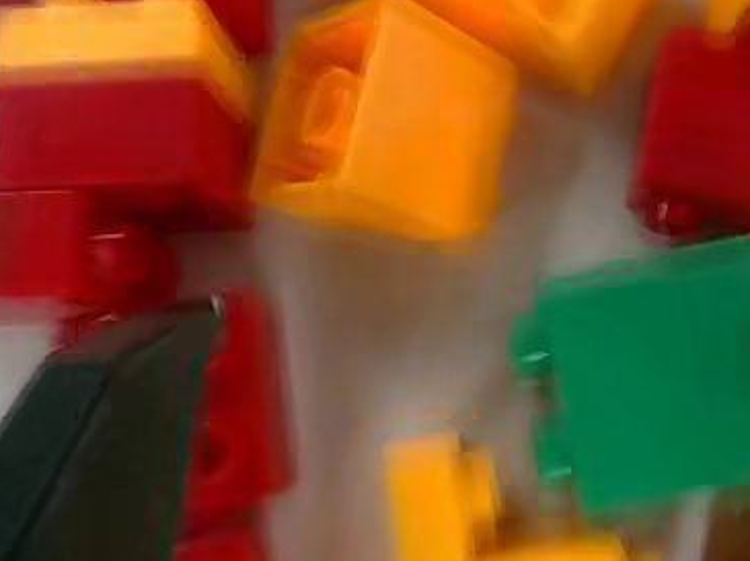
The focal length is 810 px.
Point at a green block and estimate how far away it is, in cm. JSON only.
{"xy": [652, 358], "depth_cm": 10.3}
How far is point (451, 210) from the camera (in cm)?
11.6
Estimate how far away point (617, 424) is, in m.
0.102
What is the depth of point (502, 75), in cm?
12.1
